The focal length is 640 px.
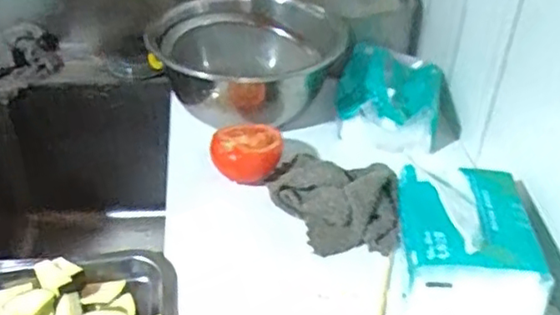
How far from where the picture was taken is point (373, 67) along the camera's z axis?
0.67 m

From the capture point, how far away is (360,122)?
25.48 inches

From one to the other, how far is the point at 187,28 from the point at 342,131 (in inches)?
8.30

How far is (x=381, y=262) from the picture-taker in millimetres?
527

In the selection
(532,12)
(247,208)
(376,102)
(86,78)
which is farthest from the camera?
(86,78)

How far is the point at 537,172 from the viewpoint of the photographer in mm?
638

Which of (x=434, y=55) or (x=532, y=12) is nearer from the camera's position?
(x=532, y=12)

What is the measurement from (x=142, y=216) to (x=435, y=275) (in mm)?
578

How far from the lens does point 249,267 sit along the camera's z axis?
22.40 inches

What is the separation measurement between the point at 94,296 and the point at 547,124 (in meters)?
0.43

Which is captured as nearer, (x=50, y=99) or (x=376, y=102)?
(x=376, y=102)

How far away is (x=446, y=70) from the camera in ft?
2.30

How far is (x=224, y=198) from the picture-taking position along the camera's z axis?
599 millimetres

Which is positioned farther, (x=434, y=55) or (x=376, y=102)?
(x=434, y=55)

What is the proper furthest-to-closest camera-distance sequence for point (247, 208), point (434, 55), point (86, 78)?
point (86, 78), point (434, 55), point (247, 208)

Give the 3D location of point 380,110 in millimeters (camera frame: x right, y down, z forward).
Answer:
(102, -48, 658)

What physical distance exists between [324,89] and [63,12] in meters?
0.37

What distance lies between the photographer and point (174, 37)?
2.312 feet

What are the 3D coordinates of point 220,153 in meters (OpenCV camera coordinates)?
(-0.054, -0.003, 0.588)

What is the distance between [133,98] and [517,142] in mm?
510

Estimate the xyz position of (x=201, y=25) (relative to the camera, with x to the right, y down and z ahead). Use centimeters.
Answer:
(-8.7, -14.8, 71.2)

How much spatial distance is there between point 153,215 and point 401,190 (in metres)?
0.50

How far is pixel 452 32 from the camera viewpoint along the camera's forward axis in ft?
2.26
